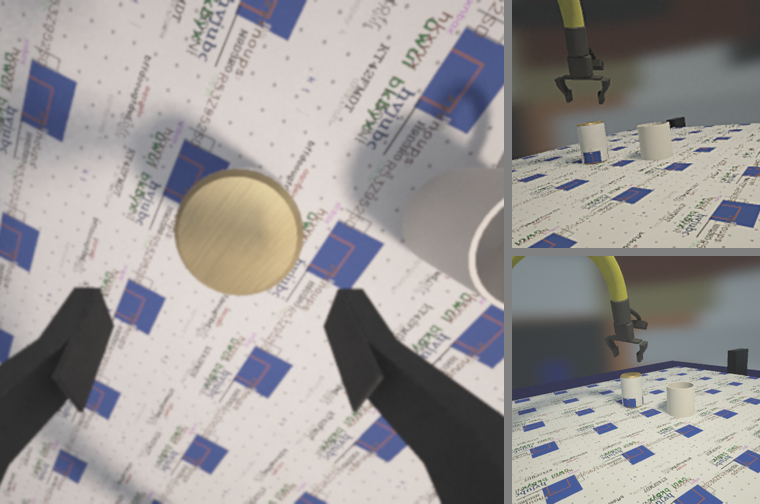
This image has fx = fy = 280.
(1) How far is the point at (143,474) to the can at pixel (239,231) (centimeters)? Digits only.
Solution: 42.3
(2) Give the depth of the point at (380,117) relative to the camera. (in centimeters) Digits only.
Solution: 23.1
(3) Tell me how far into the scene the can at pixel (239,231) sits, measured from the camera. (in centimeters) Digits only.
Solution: 15.1
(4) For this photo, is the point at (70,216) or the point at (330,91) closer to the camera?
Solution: point at (330,91)
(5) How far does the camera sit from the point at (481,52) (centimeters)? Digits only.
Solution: 21.6
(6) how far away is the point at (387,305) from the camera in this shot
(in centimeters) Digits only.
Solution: 27.8
